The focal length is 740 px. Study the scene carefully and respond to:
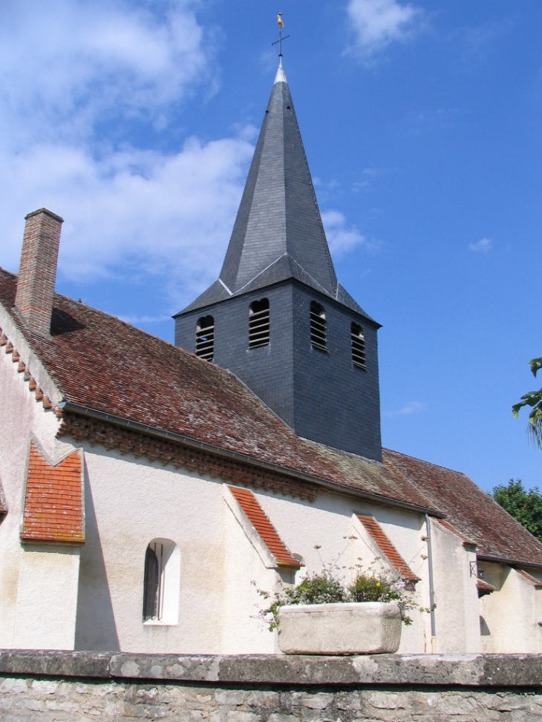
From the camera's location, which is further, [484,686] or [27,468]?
[27,468]

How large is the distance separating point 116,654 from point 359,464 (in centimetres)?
1437

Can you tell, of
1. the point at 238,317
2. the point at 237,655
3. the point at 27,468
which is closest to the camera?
the point at 237,655

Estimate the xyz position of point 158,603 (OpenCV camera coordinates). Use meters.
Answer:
(-1.90, 4.11, 12.54)

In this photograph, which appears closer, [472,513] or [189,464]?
[189,464]

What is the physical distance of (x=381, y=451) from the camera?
71.4ft

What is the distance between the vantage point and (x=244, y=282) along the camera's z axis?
21328mm

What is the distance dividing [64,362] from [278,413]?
286 inches

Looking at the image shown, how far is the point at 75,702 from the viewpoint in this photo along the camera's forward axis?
5996 millimetres

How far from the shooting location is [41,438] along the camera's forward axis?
11312mm

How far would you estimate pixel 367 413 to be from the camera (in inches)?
843

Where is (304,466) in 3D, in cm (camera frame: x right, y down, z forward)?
(74, 231, 1622)

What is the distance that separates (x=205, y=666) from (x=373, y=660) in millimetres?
1306

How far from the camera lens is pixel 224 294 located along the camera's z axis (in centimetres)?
2141

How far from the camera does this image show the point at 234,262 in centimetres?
2231

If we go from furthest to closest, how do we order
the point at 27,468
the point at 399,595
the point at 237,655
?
the point at 27,468
the point at 399,595
the point at 237,655

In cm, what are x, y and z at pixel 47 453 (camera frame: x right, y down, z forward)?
(-337, 140, 1116)

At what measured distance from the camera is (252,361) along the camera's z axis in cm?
2005

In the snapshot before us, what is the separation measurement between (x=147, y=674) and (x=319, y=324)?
1561cm

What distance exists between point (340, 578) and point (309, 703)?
1134 cm

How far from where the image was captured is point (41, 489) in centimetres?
1064

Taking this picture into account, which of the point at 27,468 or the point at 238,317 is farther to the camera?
the point at 238,317

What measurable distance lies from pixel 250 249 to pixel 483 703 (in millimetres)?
18557
